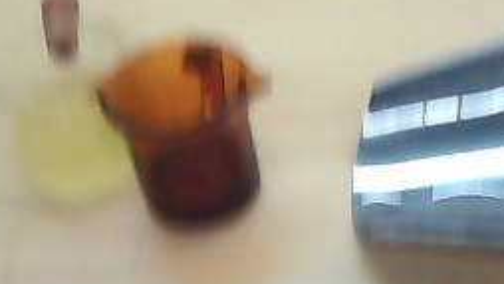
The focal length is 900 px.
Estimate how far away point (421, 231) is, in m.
0.33
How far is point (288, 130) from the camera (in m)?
0.40
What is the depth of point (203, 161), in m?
0.34
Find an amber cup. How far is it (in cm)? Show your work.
Location: (175, 96)
Endpoints: (160, 44), (238, 209)
Span in the image = sqrt((238 - 160)^2 + (209 - 44)^2) = 183 px
Actual span: about 7.4 cm
Distance from the camera = focal length * actual span / span in the image = 900 * 7.4 / 183 = 36.4 cm
